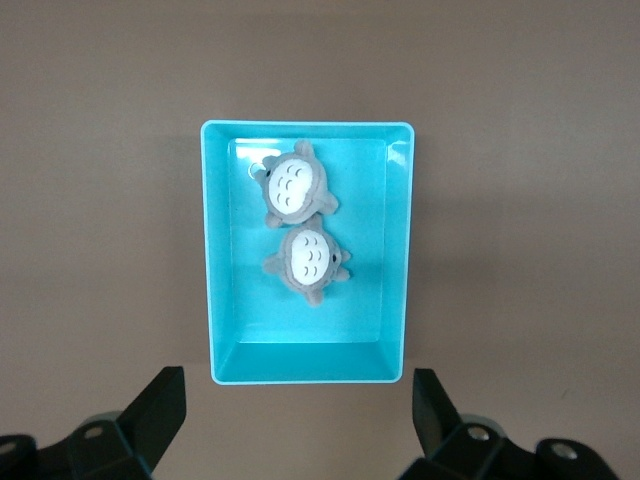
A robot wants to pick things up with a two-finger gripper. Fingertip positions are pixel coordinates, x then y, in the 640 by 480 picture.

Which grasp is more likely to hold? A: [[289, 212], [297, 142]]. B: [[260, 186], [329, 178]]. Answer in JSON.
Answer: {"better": "B", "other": "too_narrow"}

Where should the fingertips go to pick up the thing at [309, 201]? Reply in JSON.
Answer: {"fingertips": [[260, 186], [329, 182]]}

